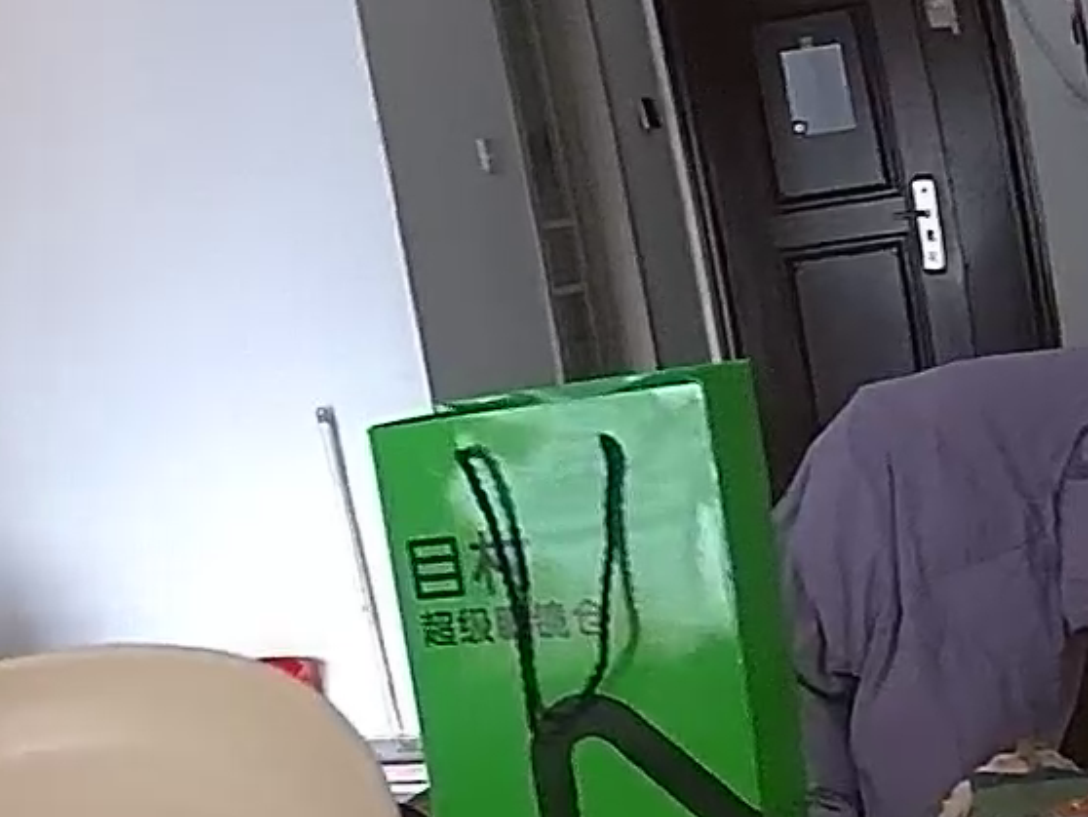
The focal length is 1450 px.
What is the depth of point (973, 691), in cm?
121.7
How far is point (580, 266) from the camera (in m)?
4.33
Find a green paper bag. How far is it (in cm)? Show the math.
Location: (585, 541)
Edge pixels: (418, 705), (784, 646)
Size in the image = sqrt((784 - 418)**2 + (705 - 646)**2) = 371 px
Actual size ~ 18.7 cm
Distance = focal length * actual size / size in the image = 1450 * 18.7 / 371 = 73.1 cm
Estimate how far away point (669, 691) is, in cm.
67.7
